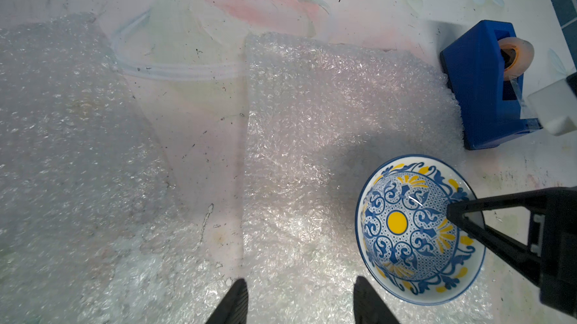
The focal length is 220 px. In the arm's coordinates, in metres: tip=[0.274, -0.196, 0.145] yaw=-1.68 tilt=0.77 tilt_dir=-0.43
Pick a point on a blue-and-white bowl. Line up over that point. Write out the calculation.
Blue-and-white bowl: at (417, 227)
Spot straight below the gripper: (264, 243)
Error right in the image: about 0.157 m
Error up in the image: about 0.011 m
Image right, in the arm's axes = (cos(yaw), sin(yaw)) = (cos(-1.68), sin(-1.68)) = (-0.109, -0.994)
Image up, in the arm's axes = (-sin(yaw), cos(yaw)) = (0.994, -0.109)
Move = error right * image right + error up * image up = 0.157 * (-0.109, -0.994) + 0.011 * (0.994, -0.109) = (-0.006, -0.157) m
Target = tip + move = (0.274, -0.196) + (-0.006, -0.157) = (0.268, -0.353) m
Distance to move = sqrt((-0.006)^2 + (-0.157)^2) = 0.157 m
Lined up to begin with (within 0.02 m)? 0.157 >= 0.02, so no
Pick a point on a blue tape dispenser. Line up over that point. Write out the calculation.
Blue tape dispenser: at (484, 83)
Spot straight below the gripper: (264, 243)
Error right in the image: about 0.276 m
Error up in the image: about 0.179 m
Image right, in the arm's axes = (cos(yaw), sin(yaw)) = (cos(-1.68), sin(-1.68)) = (-0.109, -0.994)
Image up, in the arm's axes = (-sin(yaw), cos(yaw)) = (0.994, -0.109)
Move = error right * image right + error up * image up = 0.276 * (-0.109, -0.994) + 0.179 * (0.994, -0.109) = (0.148, -0.294) m
Target = tip + move = (0.274, -0.196) + (0.148, -0.294) = (0.422, -0.490) m
Distance to move = sqrt(0.148^2 + (-0.294)^2) = 0.329 m
Lined up to begin with (within 0.02 m)? 0.329 >= 0.02, so no
